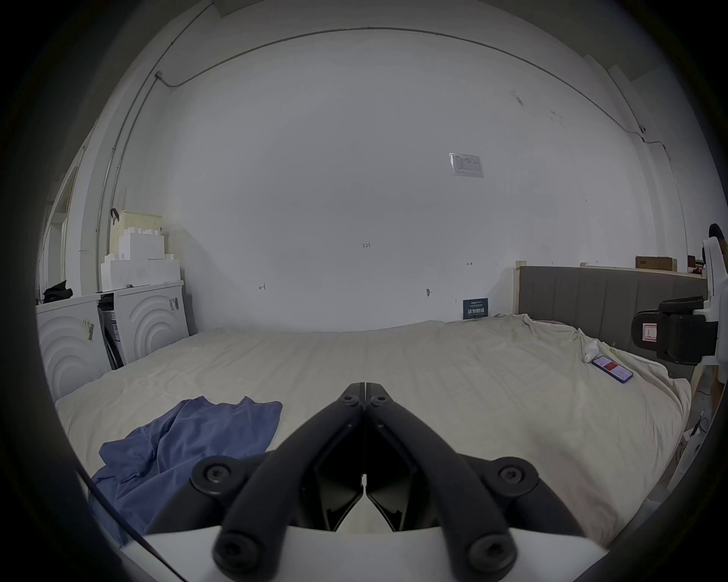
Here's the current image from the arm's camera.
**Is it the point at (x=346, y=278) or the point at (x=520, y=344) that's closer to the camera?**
the point at (x=520, y=344)

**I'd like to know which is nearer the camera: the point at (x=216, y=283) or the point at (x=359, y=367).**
the point at (x=359, y=367)

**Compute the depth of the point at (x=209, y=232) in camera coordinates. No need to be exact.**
about 117 cm

